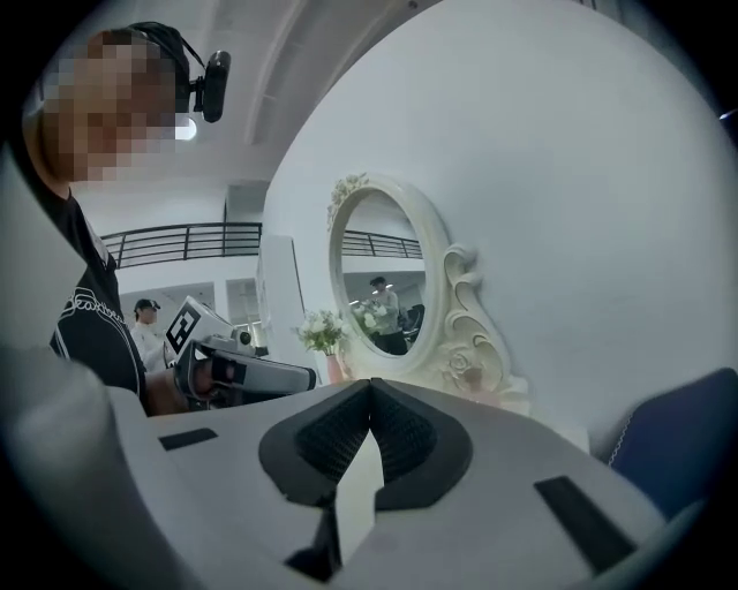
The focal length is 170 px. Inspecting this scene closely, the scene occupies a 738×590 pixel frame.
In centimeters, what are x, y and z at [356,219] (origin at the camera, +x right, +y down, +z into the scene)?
(-5.3, -28.9, 64.9)

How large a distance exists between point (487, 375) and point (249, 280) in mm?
3589

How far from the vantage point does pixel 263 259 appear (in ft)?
3.789

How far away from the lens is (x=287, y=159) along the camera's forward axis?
1504 millimetres

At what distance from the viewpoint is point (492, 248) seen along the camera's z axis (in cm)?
30.0

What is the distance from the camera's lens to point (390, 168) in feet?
1.558

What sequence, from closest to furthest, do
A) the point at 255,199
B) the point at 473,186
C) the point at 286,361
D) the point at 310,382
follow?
the point at 310,382 < the point at 473,186 < the point at 286,361 < the point at 255,199

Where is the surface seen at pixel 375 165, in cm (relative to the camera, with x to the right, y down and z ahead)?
(1.7, -44.3, 52.3)

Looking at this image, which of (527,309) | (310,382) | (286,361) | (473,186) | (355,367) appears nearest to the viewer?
(310,382)

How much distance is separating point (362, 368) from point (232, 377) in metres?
0.542

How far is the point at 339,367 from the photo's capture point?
68.2 centimetres

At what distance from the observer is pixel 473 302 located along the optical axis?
32.1cm

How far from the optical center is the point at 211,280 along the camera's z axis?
2.370m

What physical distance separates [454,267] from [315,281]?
838 millimetres

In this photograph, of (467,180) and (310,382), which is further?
(467,180)

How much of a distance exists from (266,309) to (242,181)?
4.490 metres

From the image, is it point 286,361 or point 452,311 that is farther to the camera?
point 286,361

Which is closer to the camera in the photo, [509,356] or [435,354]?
[509,356]

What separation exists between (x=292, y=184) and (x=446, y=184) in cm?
150.0

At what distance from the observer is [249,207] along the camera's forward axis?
3513mm

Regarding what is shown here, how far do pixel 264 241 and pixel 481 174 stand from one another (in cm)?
139.7

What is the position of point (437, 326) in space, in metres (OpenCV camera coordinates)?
(0.147, 0.073, 0.365)

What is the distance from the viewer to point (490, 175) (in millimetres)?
273
